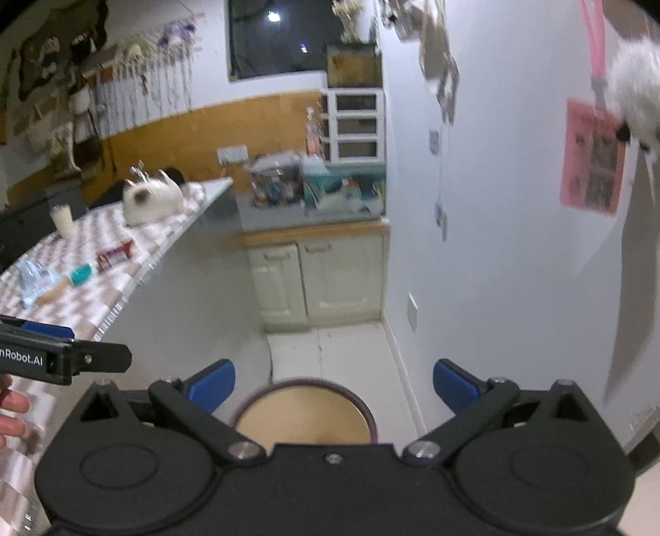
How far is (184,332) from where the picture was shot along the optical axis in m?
0.550

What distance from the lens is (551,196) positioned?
302 millimetres

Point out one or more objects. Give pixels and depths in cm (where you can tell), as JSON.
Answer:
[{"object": "clear wrapper", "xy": [33, 274]}, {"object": "bin", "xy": [305, 406], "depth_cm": 56.3}]

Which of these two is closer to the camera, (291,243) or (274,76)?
(291,243)

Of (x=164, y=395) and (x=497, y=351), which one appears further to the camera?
(x=497, y=351)

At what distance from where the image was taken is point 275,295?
1307 mm

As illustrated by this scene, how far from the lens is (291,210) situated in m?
1.277

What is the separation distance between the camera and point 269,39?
1254 millimetres

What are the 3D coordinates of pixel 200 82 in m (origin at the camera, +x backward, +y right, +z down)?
(-1.291, -0.748, -1.115)

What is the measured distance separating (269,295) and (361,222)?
498 mm

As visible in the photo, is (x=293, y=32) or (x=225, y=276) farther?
(x=293, y=32)

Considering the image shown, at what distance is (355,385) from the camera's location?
1.149m

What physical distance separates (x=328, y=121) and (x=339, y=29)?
876 millimetres

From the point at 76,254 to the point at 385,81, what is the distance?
1.121 metres

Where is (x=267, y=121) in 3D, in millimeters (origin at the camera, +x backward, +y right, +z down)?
(-1454, -371, -884)

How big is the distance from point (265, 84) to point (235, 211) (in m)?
0.888

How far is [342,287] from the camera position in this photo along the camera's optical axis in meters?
1.339

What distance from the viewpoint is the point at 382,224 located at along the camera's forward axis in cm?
117.9
